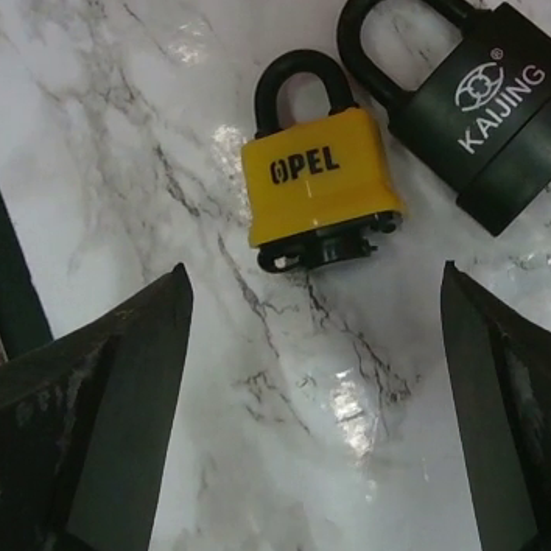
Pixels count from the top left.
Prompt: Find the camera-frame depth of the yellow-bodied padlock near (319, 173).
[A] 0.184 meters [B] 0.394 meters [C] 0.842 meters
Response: A

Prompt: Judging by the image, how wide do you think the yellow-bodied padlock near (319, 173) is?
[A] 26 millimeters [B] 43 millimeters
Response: B

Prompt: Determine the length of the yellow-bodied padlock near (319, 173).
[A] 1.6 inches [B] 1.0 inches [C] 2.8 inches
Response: C

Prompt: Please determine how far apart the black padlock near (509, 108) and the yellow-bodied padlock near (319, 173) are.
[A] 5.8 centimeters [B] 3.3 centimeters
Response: A

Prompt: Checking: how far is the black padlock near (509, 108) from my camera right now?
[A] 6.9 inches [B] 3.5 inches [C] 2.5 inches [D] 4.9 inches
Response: A

